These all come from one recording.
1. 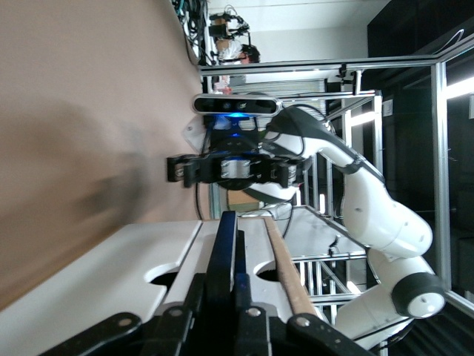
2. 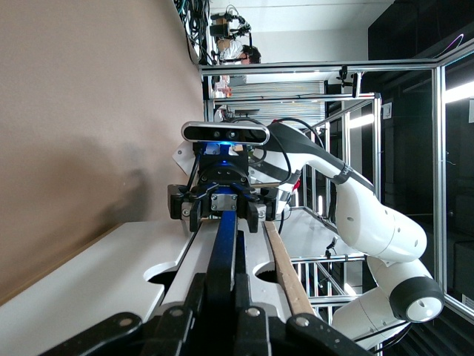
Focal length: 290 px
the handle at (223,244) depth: 7.0 inches
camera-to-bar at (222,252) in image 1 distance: 6.8 inches
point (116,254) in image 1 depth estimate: 10.8 inches
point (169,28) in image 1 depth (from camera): 30.5 inches
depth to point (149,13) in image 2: 23.1 inches
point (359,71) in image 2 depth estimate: 54.2 inches
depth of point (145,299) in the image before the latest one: 7.4 inches
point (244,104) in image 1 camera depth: 15.6 inches
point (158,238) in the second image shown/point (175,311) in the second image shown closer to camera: Point (175,311) in the second image shown
